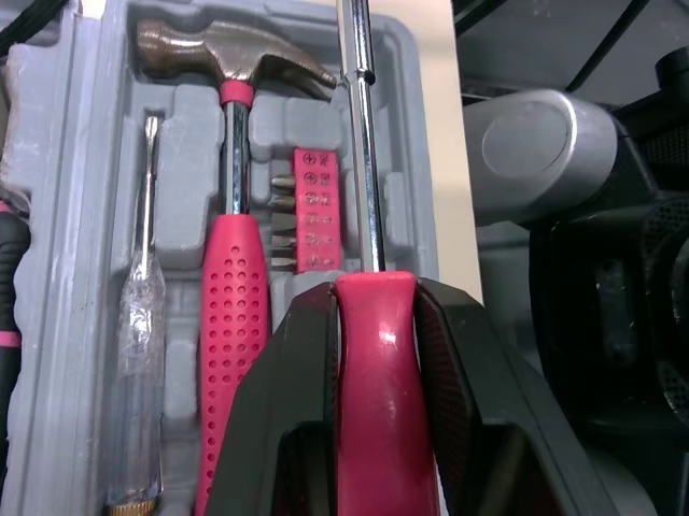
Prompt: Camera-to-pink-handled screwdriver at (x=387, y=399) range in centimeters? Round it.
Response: 8 cm

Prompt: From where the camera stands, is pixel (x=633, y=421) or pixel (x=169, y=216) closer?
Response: pixel (x=169, y=216)

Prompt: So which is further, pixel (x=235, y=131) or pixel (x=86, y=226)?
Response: pixel (x=235, y=131)

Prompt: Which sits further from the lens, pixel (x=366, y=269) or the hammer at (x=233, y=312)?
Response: the hammer at (x=233, y=312)

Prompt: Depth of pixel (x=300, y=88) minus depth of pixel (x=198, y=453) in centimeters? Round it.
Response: 3 cm

